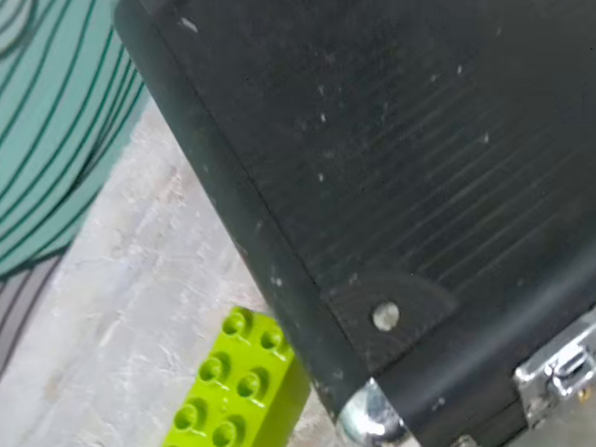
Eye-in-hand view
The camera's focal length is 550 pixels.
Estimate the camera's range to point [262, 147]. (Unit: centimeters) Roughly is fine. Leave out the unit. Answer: 17
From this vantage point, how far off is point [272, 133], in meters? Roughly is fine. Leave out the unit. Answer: 0.17
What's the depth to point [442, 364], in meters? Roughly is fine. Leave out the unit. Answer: 0.11
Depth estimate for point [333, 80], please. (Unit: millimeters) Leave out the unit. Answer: 169
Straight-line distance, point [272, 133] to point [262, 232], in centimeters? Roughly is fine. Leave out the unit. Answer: 3
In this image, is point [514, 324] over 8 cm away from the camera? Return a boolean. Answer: True
